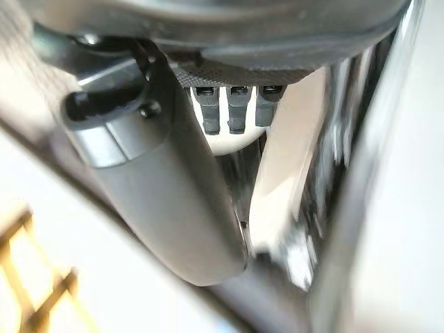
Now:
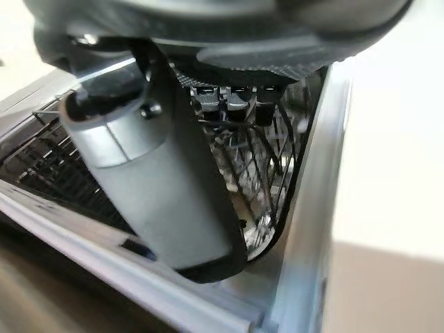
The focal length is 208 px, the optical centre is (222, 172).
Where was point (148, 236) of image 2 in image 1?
moved
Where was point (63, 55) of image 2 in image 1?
on the gripper
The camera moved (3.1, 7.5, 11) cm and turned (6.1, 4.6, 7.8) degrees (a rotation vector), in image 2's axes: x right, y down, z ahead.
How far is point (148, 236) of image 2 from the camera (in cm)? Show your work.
Match in image 1: it moved, so can't triangulate
Estimated depth ≈ 7.2 cm
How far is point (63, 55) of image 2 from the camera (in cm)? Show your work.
Match in image 1: it moves with the camera, so can't triangulate
Estimated depth ≈ 5.1 cm
